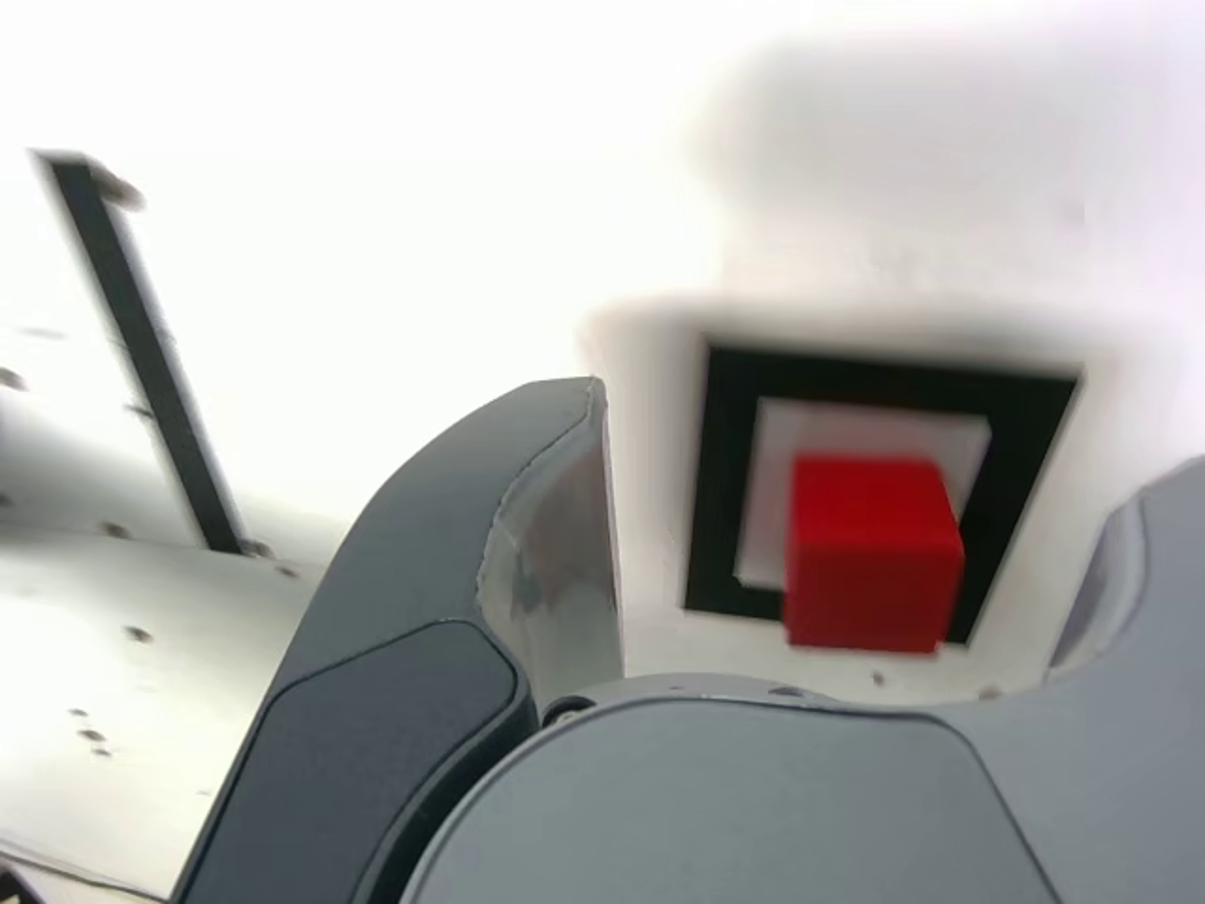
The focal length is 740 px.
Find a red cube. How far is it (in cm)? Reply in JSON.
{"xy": [872, 535], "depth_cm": 18.6}
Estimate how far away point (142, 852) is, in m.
0.48
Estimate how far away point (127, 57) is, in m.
0.19
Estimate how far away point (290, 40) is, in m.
0.18
